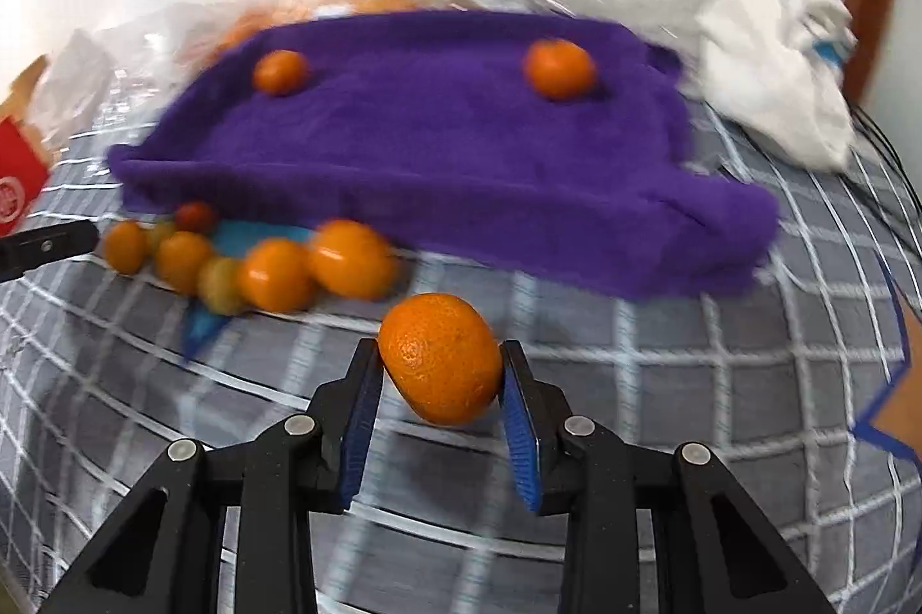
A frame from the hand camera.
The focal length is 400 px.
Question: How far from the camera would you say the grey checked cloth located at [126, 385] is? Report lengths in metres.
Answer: About 0.148 m from the camera.

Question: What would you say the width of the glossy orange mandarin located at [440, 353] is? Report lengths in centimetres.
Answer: Best guess: 2.9 cm.

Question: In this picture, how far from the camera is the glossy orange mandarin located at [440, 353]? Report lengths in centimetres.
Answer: It's roughly 9.5 cm from the lens.

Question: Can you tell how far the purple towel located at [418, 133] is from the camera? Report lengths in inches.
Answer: The depth is 9.0 in.

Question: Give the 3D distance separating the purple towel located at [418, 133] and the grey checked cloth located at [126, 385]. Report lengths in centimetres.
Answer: Roughly 22.0 cm.

